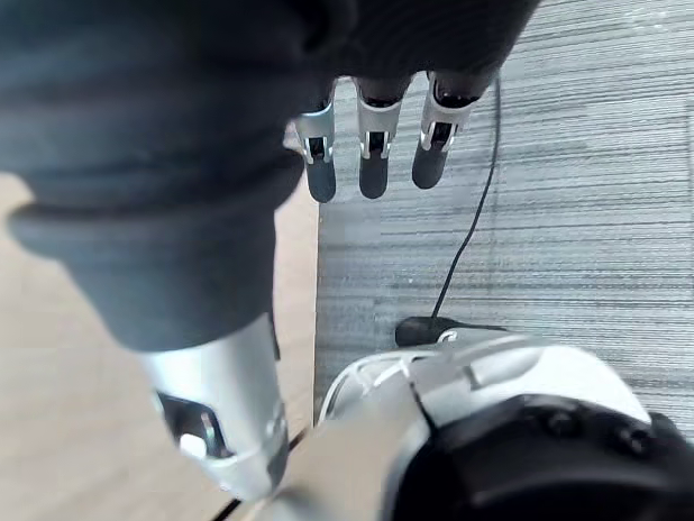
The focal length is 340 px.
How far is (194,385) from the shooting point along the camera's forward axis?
58 millimetres

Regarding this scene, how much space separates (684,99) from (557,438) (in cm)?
71.3

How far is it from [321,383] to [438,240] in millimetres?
341

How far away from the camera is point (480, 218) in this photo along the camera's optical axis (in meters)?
0.595

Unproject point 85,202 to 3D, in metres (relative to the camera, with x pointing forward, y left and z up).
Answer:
(0.044, 0.034, 0.008)

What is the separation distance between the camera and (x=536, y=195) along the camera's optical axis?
0.577 m

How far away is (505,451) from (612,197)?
61.6 cm

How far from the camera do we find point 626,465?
0.266 feet

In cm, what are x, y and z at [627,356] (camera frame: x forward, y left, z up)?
(52.5, -42.2, -14.5)

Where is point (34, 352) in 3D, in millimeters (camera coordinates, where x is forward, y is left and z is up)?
(219, 210, -62)

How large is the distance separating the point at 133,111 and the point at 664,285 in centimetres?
69.2

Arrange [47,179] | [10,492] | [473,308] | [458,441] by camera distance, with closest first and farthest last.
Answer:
[47,179] < [458,441] < [10,492] < [473,308]

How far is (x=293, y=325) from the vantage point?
606 mm

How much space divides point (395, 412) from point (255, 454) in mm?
41

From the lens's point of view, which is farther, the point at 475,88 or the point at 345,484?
the point at 475,88

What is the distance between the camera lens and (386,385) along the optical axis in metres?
0.105

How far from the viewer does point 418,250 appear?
61.6cm

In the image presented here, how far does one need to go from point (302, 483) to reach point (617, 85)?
730mm

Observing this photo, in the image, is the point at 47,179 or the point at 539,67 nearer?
the point at 47,179

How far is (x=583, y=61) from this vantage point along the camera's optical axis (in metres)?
0.576

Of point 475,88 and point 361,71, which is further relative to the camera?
point 475,88

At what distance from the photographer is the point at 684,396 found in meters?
0.502

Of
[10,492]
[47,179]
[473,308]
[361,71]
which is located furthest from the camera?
[473,308]
